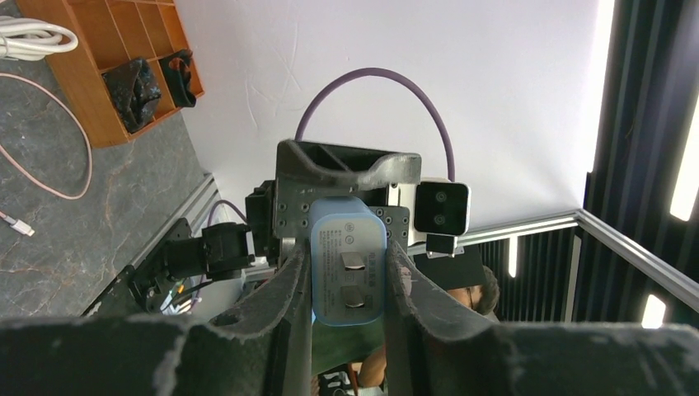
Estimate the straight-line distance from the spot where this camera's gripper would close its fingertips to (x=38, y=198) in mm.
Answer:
396

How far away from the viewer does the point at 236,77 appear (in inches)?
29.93

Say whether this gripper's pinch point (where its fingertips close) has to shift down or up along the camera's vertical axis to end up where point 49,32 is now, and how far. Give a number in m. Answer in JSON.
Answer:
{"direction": "up", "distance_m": 0.201}

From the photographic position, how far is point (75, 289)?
1.294 ft

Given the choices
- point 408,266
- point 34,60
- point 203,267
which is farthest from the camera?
point 203,267

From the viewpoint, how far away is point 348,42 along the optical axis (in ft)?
2.453

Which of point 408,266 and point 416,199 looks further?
point 416,199

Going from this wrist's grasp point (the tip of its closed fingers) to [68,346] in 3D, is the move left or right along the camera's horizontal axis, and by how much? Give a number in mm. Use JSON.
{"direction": "left", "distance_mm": 25}

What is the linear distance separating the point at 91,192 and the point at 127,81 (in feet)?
0.482

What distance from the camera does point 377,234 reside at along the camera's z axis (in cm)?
12.9

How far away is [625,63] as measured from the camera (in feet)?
6.002

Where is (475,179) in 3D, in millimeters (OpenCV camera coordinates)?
(304, -50, 903)

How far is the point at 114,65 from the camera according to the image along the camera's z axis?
1.621 feet

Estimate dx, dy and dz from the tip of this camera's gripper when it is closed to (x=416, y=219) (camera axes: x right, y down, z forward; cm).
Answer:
(5.2, -0.2, 14.2)

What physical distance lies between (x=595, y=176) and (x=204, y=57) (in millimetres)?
2305

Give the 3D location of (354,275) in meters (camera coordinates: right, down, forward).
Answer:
(0.000, 0.028, 0.128)

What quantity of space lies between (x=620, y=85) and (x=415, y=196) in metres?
2.232

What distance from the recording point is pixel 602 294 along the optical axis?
249.6 cm

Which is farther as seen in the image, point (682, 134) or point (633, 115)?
point (633, 115)

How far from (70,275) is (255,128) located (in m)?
0.493

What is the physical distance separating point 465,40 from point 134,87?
636 mm

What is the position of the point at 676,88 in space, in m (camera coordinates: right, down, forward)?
(1.420, -0.488, 1.561)

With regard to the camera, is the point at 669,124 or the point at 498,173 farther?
the point at 669,124

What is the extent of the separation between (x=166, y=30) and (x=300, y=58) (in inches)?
9.98

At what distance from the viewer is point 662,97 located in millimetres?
1636

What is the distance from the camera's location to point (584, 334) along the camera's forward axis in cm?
3.7

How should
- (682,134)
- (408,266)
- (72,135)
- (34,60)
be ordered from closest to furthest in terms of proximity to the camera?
(408,266)
(34,60)
(72,135)
(682,134)
